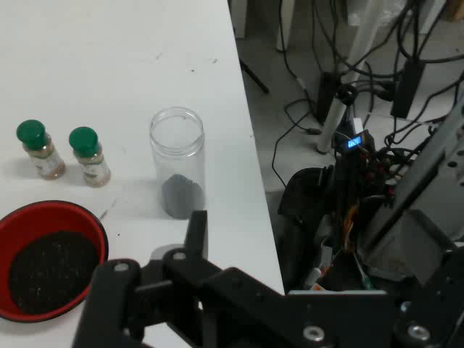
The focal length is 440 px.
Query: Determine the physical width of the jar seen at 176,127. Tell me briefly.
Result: Just about 2.3 inches.
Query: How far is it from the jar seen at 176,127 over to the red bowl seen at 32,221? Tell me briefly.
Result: approx 9.5 inches
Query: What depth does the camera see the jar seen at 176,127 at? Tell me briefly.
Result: The depth is 19.9 inches.
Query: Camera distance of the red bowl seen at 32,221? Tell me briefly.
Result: Its depth is about 22.9 inches.
